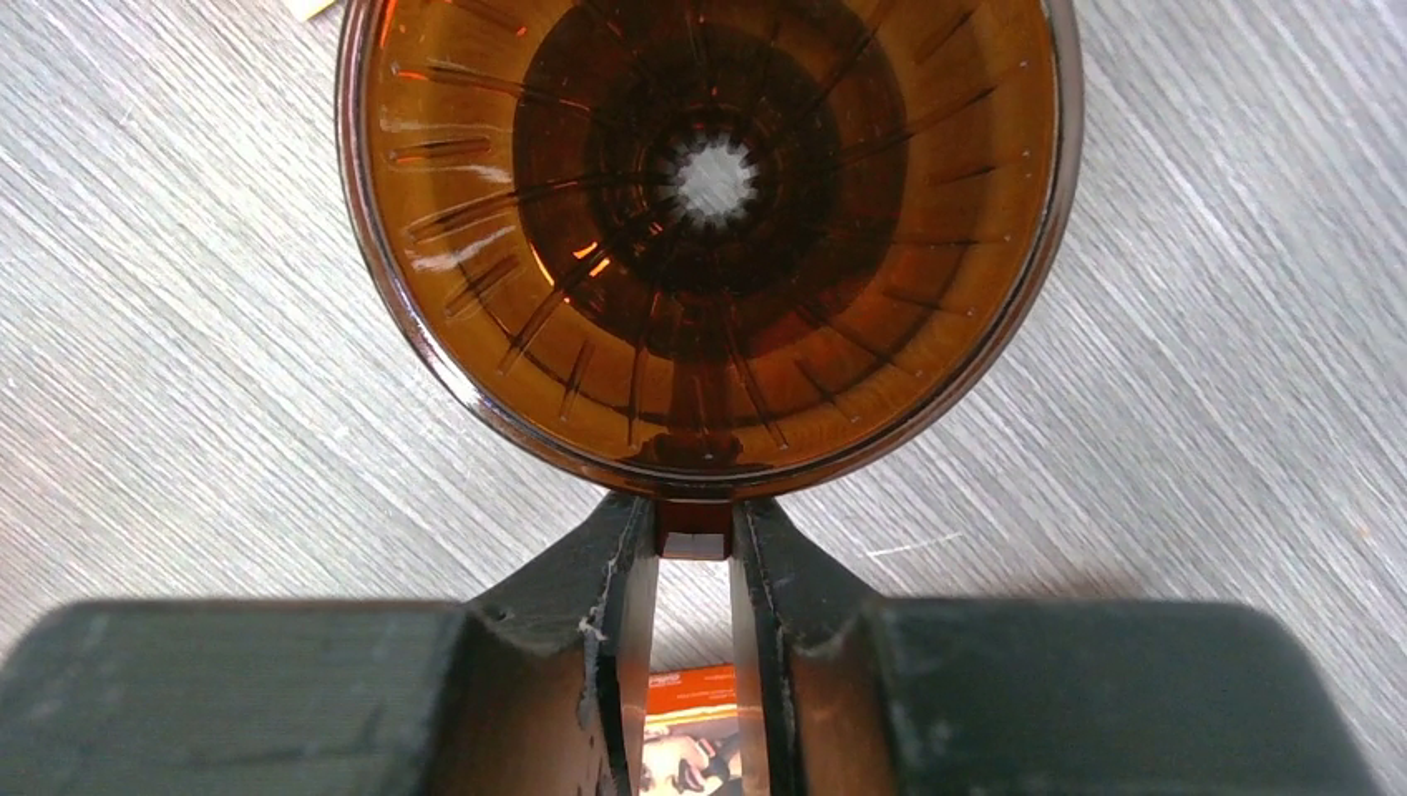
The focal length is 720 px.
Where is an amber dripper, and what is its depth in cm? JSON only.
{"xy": [710, 203], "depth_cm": 17.9}
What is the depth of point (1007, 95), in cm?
11.3
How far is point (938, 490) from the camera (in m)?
0.206
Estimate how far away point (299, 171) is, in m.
0.185
